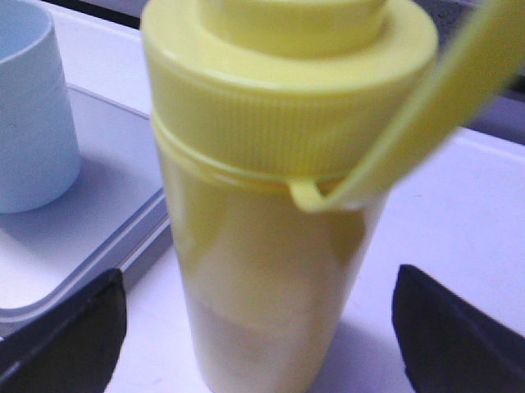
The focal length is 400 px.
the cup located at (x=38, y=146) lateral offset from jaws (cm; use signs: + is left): 10.2
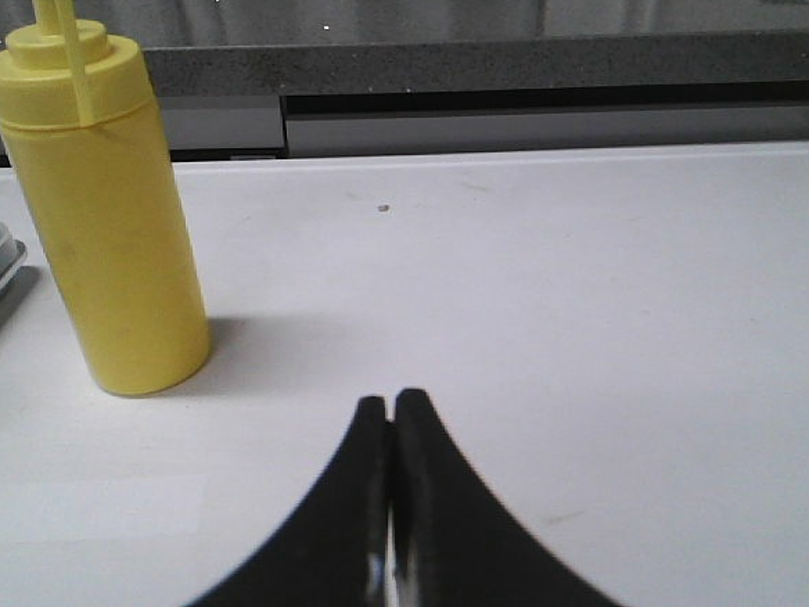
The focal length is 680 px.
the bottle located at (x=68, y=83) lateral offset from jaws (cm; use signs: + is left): 12.5
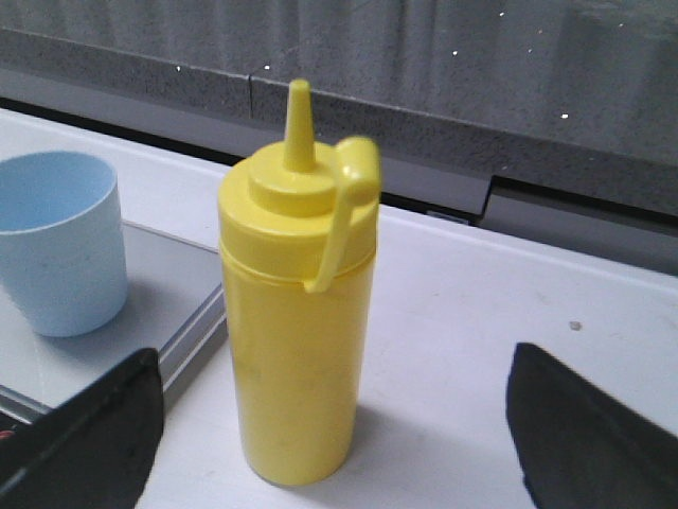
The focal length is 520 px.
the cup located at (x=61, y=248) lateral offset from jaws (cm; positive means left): 13.5
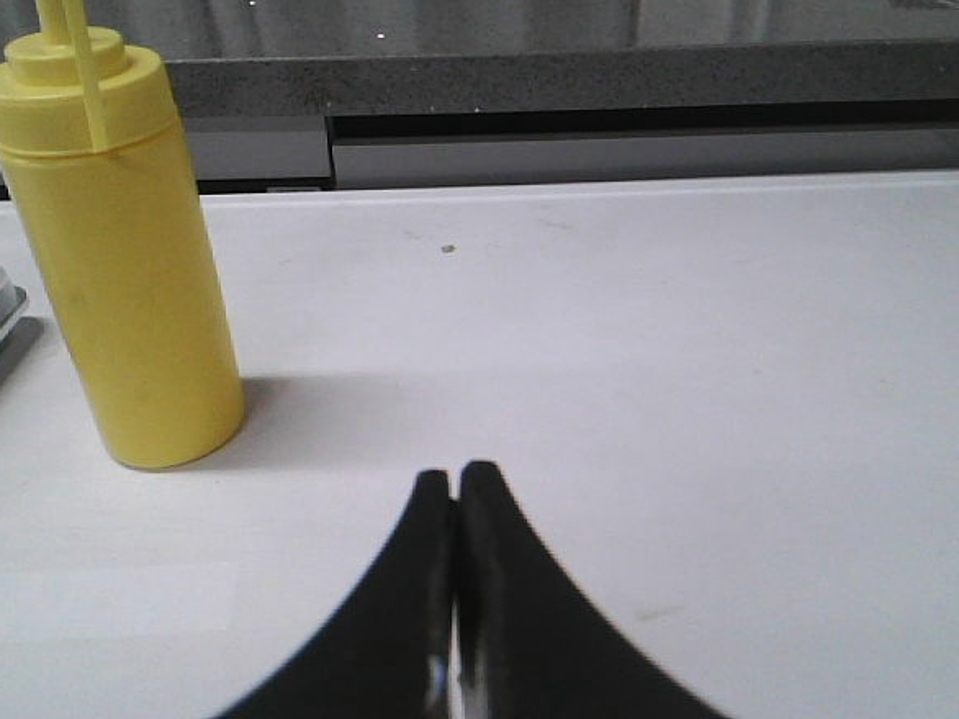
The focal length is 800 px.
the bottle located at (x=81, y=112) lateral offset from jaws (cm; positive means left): 12.4
